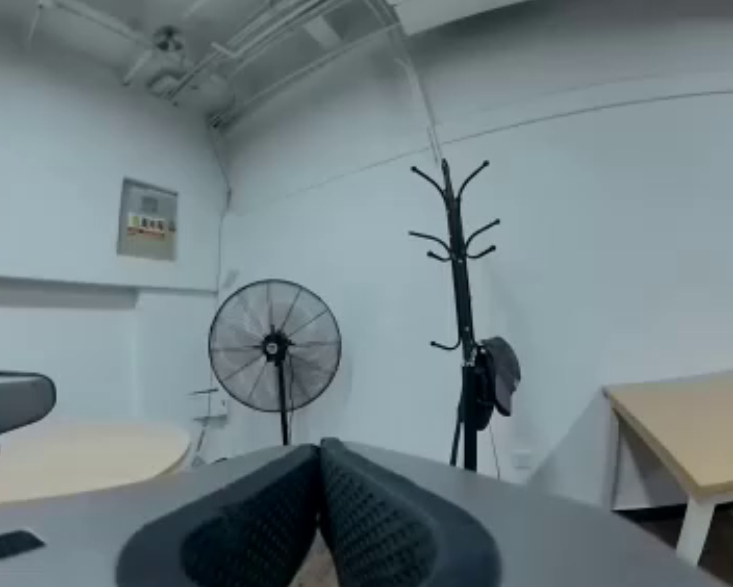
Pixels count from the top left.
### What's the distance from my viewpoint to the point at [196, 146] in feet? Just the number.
7.8

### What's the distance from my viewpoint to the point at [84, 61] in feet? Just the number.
4.7

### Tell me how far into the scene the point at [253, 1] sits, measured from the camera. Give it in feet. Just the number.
5.4

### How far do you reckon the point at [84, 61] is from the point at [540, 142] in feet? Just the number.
10.3

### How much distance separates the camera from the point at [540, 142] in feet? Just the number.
5.2

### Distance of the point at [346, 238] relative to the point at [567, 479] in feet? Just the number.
6.3

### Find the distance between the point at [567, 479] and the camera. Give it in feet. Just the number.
4.7

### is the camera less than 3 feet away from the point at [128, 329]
no

